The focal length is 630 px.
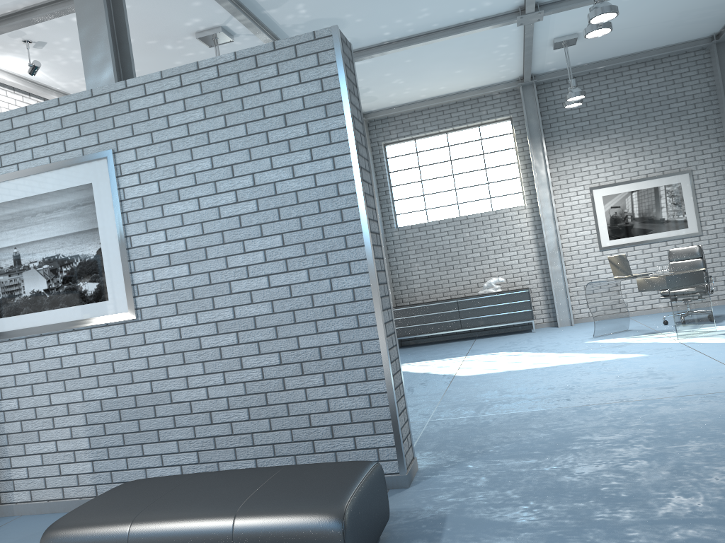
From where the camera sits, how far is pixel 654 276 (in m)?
7.04

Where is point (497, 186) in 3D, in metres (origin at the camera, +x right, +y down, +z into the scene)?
(2.26, -1.43, 10.51)

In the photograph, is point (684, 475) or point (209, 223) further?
point (209, 223)

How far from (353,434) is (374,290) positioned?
0.78 metres

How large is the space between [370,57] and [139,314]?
5190 mm

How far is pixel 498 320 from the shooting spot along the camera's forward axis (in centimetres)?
982

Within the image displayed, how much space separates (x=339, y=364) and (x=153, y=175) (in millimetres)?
1548

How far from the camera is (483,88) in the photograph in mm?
10137

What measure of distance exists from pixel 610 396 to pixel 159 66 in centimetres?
600

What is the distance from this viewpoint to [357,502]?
7.64ft

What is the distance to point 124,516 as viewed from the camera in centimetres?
245

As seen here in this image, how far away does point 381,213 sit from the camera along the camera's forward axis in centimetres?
1079

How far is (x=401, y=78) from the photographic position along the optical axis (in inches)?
359

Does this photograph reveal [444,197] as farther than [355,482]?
Yes

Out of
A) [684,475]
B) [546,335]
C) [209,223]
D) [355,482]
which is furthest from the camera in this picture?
[546,335]

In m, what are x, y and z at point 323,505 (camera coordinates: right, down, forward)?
(-0.14, 0.84, 2.25)

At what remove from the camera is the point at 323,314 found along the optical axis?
3.42m

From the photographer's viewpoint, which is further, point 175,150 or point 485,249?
point 485,249

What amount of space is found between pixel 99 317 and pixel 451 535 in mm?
2382

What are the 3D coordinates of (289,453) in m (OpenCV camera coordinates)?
(-0.41, 1.01, 3.47)

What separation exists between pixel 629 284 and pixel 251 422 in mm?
7964

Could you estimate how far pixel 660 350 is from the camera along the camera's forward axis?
6.35 metres

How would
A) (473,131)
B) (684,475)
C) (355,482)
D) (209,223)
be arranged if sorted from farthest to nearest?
(473,131), (209,223), (684,475), (355,482)
